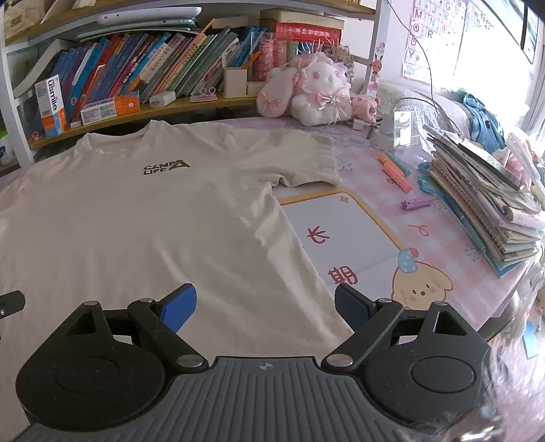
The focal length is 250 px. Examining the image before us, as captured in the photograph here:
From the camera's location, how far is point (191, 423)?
3.7 cm

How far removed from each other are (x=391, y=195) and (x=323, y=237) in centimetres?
17.1

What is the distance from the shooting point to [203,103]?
1.762 ft

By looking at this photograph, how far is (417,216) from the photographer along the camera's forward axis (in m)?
0.349

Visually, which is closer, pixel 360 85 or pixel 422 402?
pixel 422 402

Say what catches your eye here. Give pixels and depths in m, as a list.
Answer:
- printed mat [358,238]: 0.306 m

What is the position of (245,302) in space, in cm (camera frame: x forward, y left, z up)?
(23.0, 1.7, -7.1)

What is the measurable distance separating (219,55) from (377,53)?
0.427 m

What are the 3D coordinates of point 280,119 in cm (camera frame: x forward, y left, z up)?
(56.9, -3.8, 25.4)

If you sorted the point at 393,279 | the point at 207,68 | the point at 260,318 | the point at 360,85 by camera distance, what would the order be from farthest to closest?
the point at 360,85 > the point at 207,68 > the point at 393,279 > the point at 260,318

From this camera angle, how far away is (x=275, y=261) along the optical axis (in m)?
0.256

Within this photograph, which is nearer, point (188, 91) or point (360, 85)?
point (188, 91)

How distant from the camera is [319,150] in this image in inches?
17.86

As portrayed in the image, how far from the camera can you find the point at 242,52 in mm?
531

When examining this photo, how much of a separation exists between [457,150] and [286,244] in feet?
1.342

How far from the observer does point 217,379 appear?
0.166ft

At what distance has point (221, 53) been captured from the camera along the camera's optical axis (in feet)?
1.697

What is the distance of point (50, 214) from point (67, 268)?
0.134 meters
